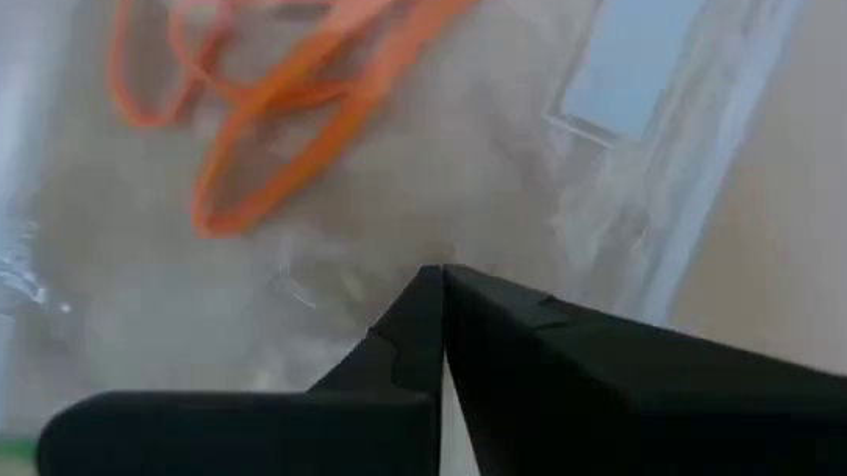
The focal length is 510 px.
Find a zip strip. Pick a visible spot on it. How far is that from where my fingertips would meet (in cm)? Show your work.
Where the fingertips would meet: pixel (443, 284), depth ≈ 10.9 cm
Zip strip: pixel (641, 22), depth ≈ 10.6 cm
Ahead = object depth - fingertip depth = 10.6 - 10.9 = -0.3 cm
Right of the fingertips ≈ 4.1 cm
Down from the fingertips ≈ -5.5 cm
Straight-line distance = √(ahead² + right² + down²) = √((-0.3)² + 4.1² + (-5.5)²) = 6.9 cm
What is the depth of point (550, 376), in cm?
5.7
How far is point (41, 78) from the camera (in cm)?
9.9
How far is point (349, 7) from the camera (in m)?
0.102
